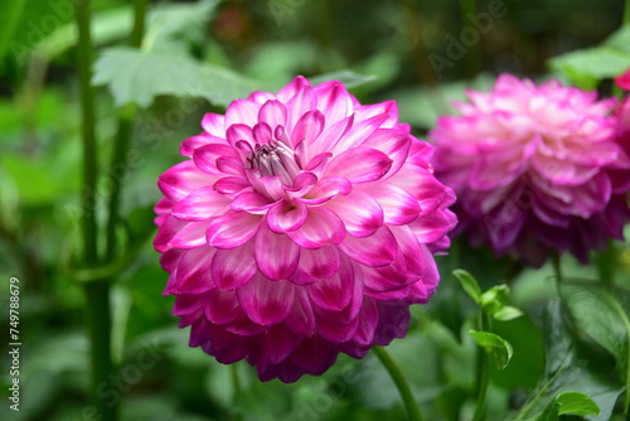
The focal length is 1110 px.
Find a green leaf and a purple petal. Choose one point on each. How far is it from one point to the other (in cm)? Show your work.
Green leaf: at (165, 77), depth ≈ 50.9 cm
Purple petal: at (359, 165), depth ≈ 39.5 cm
Gap in the image plane ≈ 9.5 cm
Depth gap = 50.9 − 39.5 = 11.4 cm
Total distance = √(gap in the image plane² + depth gap²) = √(9.5² + 11.4²) = 14.8 cm
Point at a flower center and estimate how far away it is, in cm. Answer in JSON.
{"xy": [275, 161], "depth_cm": 40.2}
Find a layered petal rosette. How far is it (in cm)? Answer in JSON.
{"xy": [300, 228], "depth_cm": 38.7}
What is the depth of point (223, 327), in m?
0.395
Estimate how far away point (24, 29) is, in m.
0.599
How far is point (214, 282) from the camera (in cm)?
38.5
